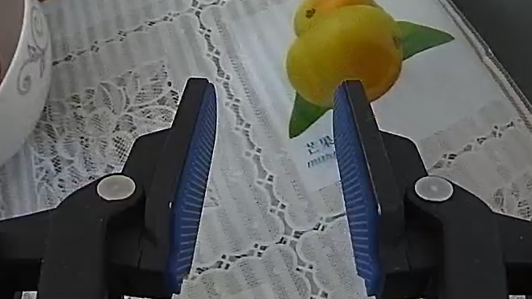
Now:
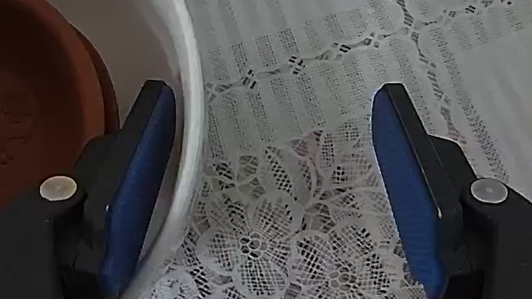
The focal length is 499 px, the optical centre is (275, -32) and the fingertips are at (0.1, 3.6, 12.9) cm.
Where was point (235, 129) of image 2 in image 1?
[84, 75]
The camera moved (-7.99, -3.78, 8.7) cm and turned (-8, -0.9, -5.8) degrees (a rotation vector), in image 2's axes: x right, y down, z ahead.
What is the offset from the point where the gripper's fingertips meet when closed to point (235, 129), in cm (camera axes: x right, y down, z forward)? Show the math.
Same point in image 1: (84, 75)
Lens distortion: too large to triangulate
Depth by eye ≈ 14.4 cm
Right of the camera ≈ -1.2 cm
Down from the camera ≈ 4.8 cm
From the fingertips = (right, down, depth) − fingertips = (-1.2, 4.8, 14.4) − (0.1, 3.6, 12.9) = (-1.3, 1.2, 1.5) cm
Between the fingers? maybe
